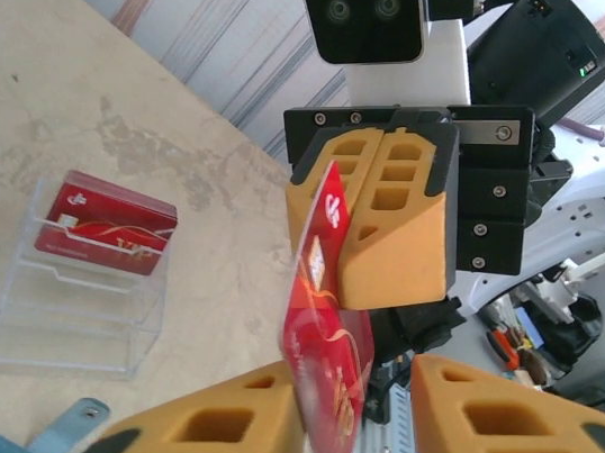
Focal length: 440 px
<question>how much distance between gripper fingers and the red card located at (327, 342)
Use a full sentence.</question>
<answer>The gap from the gripper tips to the red card located at (327, 342) is around 9 millimetres.</answer>
